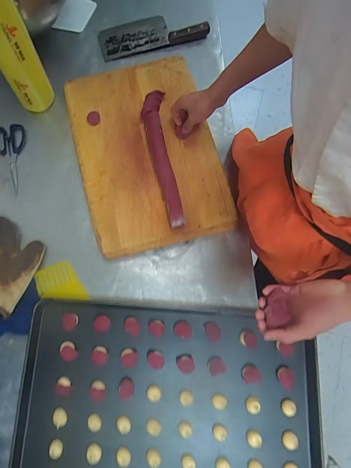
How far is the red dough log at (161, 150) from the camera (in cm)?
70.1
